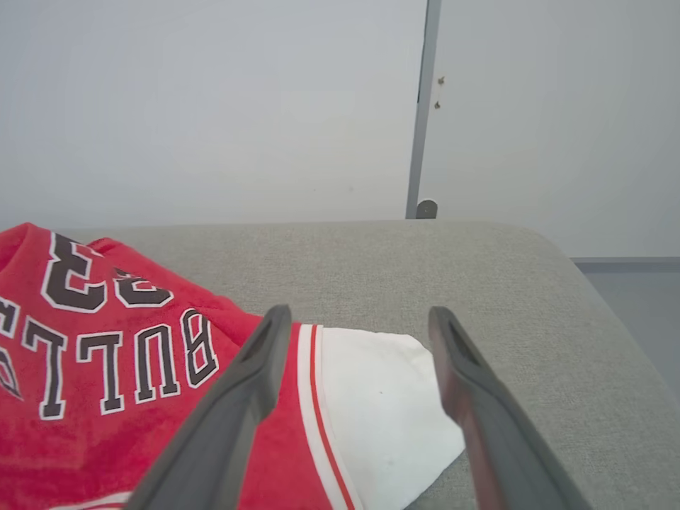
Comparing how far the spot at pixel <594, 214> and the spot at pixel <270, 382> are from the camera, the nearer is the spot at pixel <270, 382>.
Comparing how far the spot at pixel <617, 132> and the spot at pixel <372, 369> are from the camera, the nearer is the spot at pixel <372, 369>.
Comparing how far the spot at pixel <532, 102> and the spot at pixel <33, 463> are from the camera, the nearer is the spot at pixel <33, 463>.
